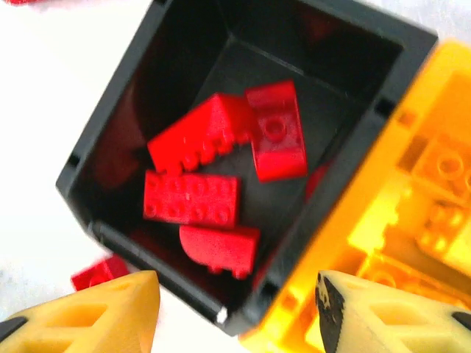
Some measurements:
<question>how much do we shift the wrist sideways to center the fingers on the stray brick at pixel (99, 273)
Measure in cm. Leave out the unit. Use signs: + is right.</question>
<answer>-9.6</answer>
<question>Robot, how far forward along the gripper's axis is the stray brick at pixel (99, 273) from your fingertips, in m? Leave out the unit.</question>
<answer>0.085</answer>
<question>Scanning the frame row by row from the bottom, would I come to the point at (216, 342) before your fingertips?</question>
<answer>yes</answer>
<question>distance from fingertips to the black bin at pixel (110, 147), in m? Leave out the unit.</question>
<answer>0.103</answer>
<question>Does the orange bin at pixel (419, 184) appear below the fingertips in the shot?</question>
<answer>no</answer>
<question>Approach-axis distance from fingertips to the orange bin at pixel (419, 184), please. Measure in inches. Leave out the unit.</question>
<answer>3.0</answer>
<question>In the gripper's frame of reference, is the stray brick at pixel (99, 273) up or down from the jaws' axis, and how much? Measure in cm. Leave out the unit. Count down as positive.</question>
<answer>7.9</answer>
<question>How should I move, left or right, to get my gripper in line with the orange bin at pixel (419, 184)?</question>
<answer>right</answer>
